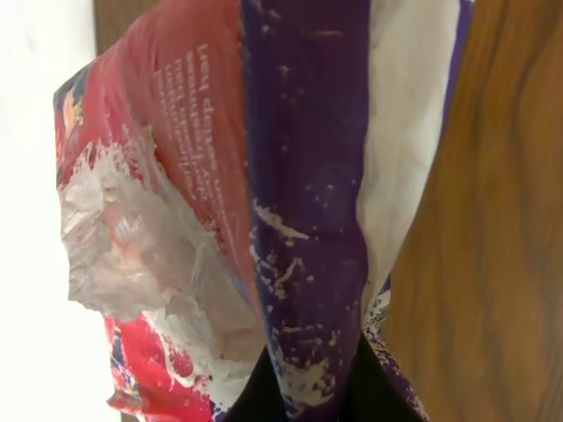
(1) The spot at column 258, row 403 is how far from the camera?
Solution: About 5.9 cm from the camera.
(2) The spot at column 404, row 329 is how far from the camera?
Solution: About 19.2 cm from the camera.
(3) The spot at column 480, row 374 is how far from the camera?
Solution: About 17.3 cm from the camera.
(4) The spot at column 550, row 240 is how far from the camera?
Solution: About 14.4 cm from the camera.
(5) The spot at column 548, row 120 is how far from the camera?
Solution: About 13.6 cm from the camera.
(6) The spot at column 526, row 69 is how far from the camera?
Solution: About 13.7 cm from the camera.
